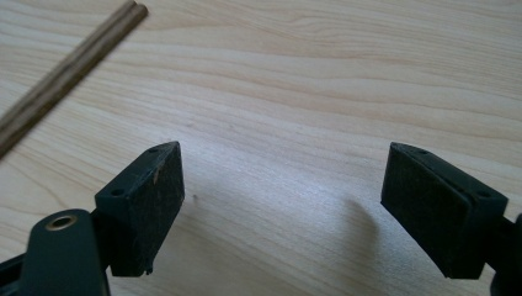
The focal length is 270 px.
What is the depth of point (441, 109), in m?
0.139
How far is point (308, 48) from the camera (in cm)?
15.9
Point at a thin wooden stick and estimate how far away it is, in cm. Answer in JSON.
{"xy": [35, 105], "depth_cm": 12.9}
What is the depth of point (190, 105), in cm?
13.6
